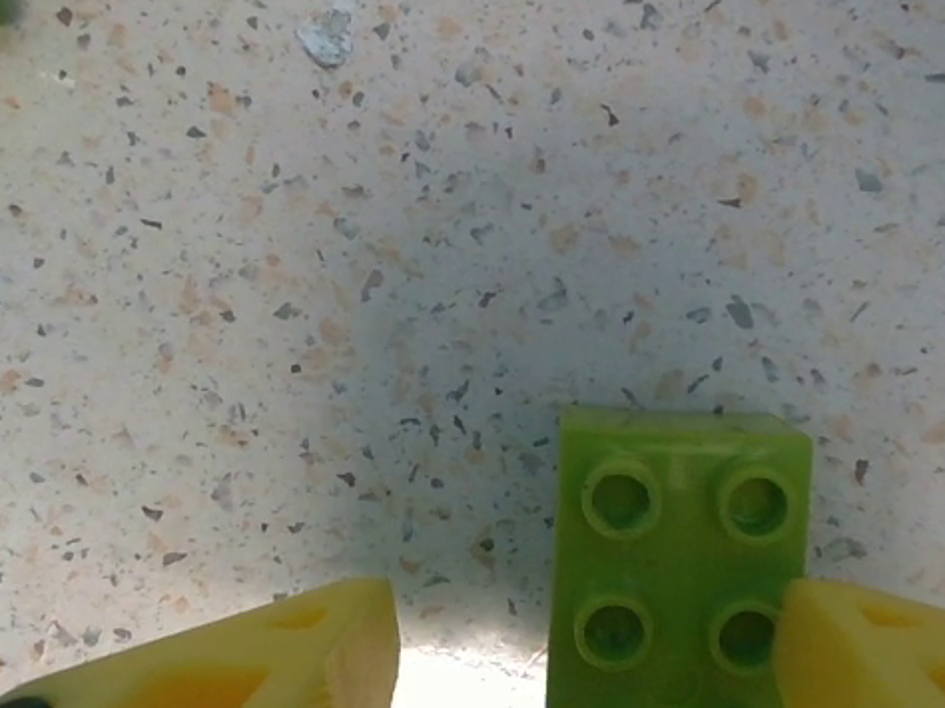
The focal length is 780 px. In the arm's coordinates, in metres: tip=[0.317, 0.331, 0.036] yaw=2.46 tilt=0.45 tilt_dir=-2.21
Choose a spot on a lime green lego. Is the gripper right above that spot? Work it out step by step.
Lime green lego: pixel (680, 599)
Where the gripper would land: (591, 605)
Gap right in the picture ≈ 0.011 m
Gap up in the picture ≈ 0.000 m
Picture right, in the arm's axes = (cos(yaw), sin(yaw)) = (cos(2.46), sin(2.46)) = (-0.777, 0.630)
Picture up, in the arm's axes = (-sin(yaw), cos(yaw)) = (-0.630, -0.777)
Move = gap right × picture right + gap up × picture up = 0.011 × (-0.777, 0.630) + 0.000 × (-0.630, -0.777) = (-0.009, 0.007) m
Target = tip + move = (0.317, 0.331) + (-0.009, 0.007) = (0.308, 0.338) m
Length of the move = √((-0.009)² + 0.007²) = 0.011 m
Lined up (within 0.02 m)? 0.011 < 0.02, so yes
